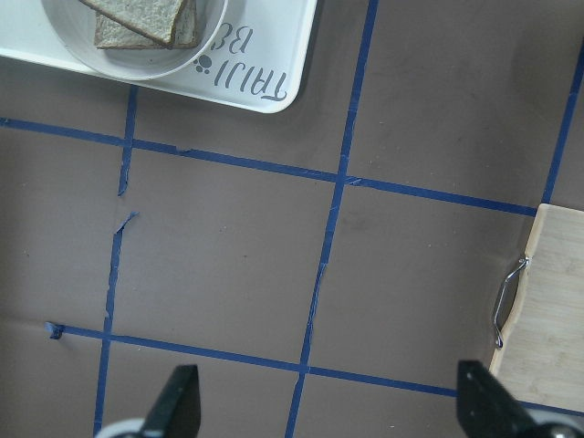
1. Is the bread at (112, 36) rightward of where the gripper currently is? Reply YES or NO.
NO.
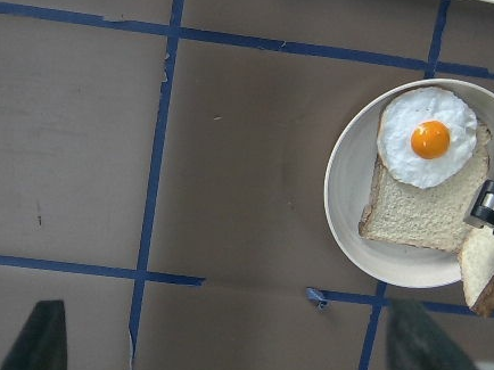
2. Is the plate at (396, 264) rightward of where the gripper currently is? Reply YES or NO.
YES.
